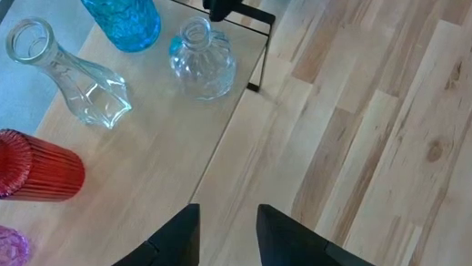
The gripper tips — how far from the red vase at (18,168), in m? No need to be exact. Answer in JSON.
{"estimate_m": 0.20}
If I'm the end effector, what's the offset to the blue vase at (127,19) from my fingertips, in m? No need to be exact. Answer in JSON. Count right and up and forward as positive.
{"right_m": -0.09, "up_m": 0.09, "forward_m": 0.22}
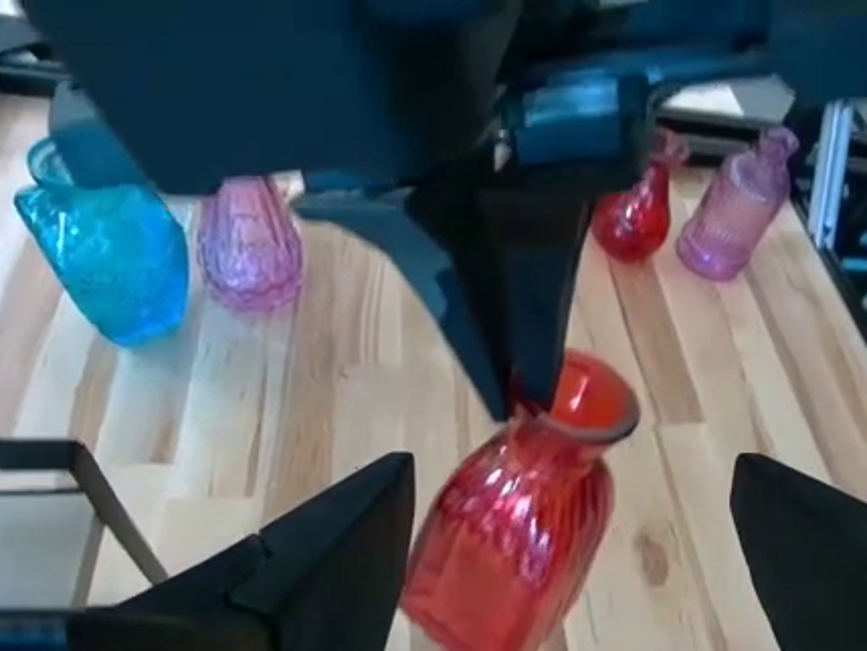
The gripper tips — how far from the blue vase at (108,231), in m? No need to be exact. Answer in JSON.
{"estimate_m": 0.35}
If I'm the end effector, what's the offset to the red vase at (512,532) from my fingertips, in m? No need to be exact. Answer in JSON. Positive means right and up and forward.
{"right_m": -0.01, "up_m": -0.05, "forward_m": 0.06}
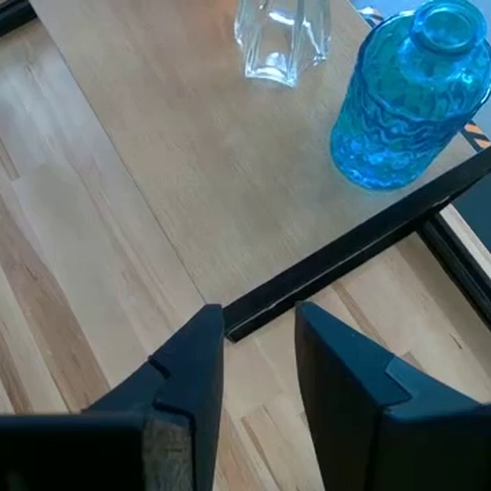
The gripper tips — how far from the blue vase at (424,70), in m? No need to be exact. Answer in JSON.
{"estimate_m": 0.15}
